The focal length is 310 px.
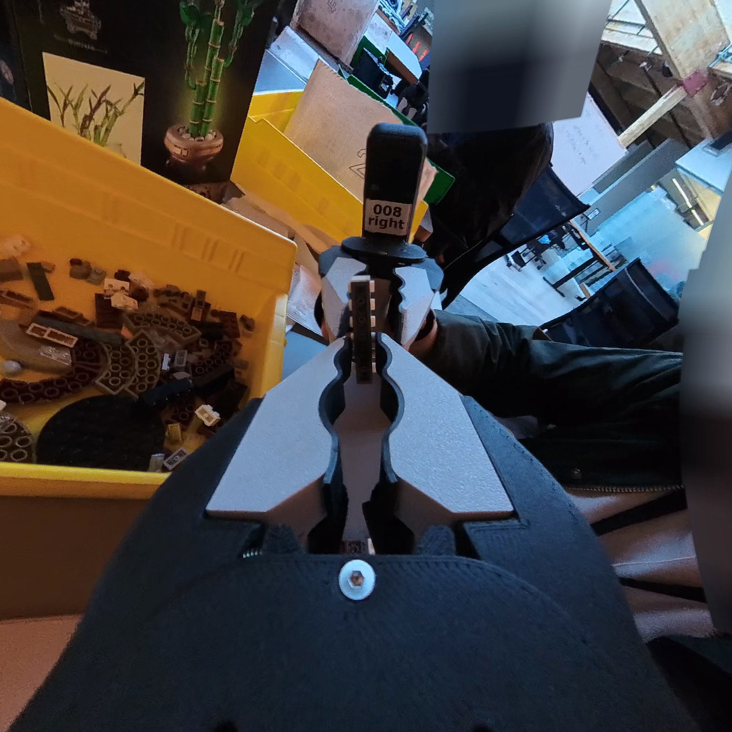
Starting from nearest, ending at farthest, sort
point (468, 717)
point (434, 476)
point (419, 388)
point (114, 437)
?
point (468, 717)
point (434, 476)
point (419, 388)
point (114, 437)

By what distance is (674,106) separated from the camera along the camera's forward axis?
194.60 inches

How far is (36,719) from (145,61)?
0.368 meters

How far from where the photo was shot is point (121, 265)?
0.266 metres

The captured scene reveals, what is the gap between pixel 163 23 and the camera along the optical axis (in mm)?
228

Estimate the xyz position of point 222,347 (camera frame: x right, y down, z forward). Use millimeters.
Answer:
(-131, -16, 279)

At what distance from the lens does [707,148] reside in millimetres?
4825

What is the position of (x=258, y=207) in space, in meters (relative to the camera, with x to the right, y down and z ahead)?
(-0.140, -0.206, 0.400)

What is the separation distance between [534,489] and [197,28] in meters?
0.388

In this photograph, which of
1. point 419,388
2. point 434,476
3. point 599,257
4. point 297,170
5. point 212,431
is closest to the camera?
point 434,476

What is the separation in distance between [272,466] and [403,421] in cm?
3.6

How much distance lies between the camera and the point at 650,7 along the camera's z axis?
401.3 cm

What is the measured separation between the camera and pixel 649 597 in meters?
0.294

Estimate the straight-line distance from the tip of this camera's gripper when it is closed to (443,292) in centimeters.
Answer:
128.4

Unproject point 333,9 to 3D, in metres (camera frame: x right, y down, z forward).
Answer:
(-0.111, -1.217, 1.048)

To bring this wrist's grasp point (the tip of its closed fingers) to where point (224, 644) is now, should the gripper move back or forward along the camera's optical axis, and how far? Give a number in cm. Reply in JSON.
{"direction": "back", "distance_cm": 10.9}

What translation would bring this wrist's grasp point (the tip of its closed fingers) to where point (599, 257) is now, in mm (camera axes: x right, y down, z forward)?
(3302, -1522, 4196)

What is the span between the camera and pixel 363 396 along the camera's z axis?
376 millimetres

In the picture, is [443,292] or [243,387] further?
[443,292]

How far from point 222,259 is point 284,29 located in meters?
0.958

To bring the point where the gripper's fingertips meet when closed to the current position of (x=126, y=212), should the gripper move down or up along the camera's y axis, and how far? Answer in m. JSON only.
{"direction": "up", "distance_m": 0.104}

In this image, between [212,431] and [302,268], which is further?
[302,268]

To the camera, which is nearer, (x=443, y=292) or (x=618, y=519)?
(x=618, y=519)

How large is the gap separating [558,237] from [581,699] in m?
5.401

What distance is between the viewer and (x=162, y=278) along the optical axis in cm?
28.2

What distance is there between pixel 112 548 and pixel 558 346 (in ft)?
1.680

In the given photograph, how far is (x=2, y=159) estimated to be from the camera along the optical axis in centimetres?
20.2
